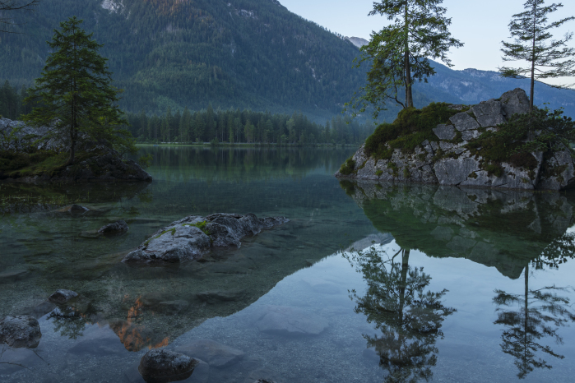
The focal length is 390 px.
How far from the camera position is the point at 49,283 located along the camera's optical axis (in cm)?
763

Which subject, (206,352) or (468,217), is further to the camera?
(468,217)

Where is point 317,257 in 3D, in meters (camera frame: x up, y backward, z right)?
(-1.72, -10.76, 0.74)

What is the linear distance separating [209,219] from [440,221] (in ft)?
29.3

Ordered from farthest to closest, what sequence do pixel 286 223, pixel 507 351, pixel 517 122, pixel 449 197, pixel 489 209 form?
pixel 517 122, pixel 449 197, pixel 489 209, pixel 286 223, pixel 507 351

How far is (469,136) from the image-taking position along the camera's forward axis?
30.6 m

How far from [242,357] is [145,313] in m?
2.18

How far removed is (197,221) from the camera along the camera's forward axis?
1234 cm

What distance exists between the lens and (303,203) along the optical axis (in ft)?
67.6

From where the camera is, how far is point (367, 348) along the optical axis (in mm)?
5904

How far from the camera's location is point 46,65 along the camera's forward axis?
25385mm

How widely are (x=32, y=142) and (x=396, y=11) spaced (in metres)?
32.4

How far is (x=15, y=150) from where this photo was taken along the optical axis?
91.0ft

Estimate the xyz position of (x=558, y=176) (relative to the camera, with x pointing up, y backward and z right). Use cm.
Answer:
(113, -2762, 1722)

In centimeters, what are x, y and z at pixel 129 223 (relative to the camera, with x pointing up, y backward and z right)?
(-117, -1370, -574)

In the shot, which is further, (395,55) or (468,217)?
(395,55)

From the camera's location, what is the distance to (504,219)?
16.6 metres

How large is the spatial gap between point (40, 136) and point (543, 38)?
38467mm

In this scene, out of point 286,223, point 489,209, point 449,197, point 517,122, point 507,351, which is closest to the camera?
point 507,351

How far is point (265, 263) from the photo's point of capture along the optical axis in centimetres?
1008

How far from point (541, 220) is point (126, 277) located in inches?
620

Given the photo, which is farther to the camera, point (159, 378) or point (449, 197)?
point (449, 197)

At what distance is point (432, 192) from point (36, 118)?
26.5 m
